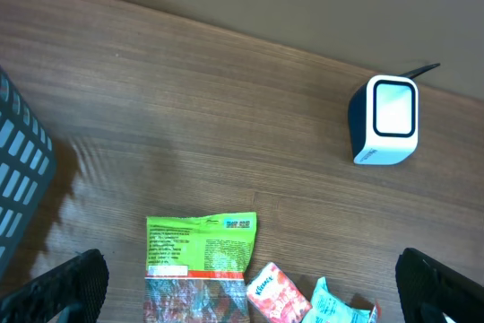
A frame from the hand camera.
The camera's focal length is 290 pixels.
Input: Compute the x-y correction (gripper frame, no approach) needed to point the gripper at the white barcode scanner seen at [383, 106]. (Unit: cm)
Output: In the end effector's frame, pointing the fingers straight at the white barcode scanner seen at [383, 106] calls for a shift of 19.2 centimetres right and 4.3 centimetres down.
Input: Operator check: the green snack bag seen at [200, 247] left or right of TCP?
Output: It's left for the green snack bag seen at [200, 247].
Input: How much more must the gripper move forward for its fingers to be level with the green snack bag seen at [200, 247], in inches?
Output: Close to 8.2 inches.
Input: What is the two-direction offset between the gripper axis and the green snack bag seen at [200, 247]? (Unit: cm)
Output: In the gripper's own frame, pointing the fingers straight at the green snack bag seen at [200, 247] calls for a shift of 6.6 centimetres left and 18.3 centimetres down.
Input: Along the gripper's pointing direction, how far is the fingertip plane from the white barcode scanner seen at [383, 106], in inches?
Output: Roughly 13.8 inches ahead of the tips.
